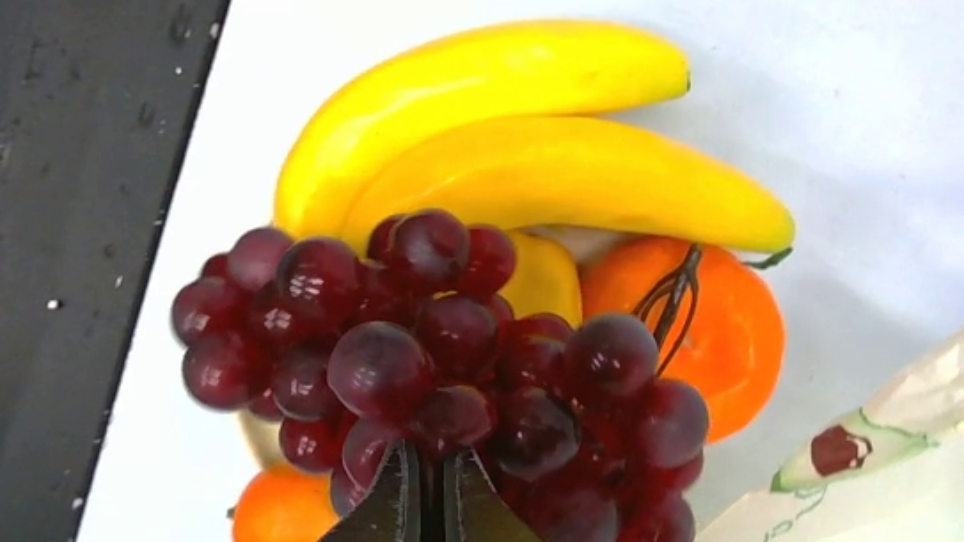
Q1. Test: the dark purple grape near x=416, y=354 width greater than 9 mm?
A1. yep

Q2. In this image, which is closer: the dark purple grape near x=416, y=354 or the plastic bag near x=876, y=532? Tell me briefly.
A2. Should be the dark purple grape.

Q3. How much is the distance from the dark purple grape near x=416, y=354 to the plastic bag near x=876, y=532? Tell me briefly.
A3. Close to 318 mm.

